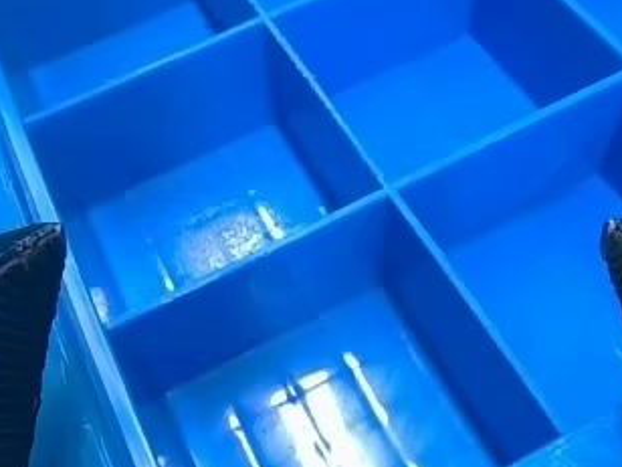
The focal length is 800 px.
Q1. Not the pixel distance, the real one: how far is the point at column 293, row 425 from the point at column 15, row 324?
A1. about 86 mm

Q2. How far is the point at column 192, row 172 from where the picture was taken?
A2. about 189 mm

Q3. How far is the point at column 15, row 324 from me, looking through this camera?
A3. about 83 mm

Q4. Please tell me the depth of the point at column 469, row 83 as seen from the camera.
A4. about 196 mm

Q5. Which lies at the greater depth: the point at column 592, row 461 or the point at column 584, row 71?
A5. the point at column 584, row 71

